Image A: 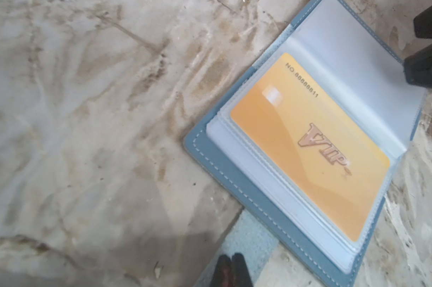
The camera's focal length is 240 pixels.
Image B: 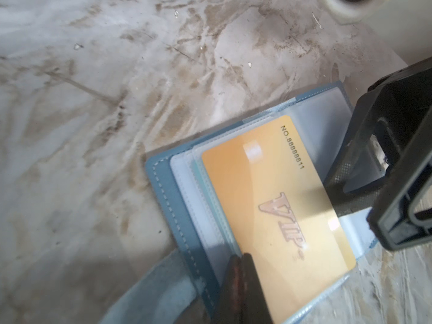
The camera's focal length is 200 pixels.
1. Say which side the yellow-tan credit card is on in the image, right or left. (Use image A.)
Right
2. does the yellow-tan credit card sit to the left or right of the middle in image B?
Right
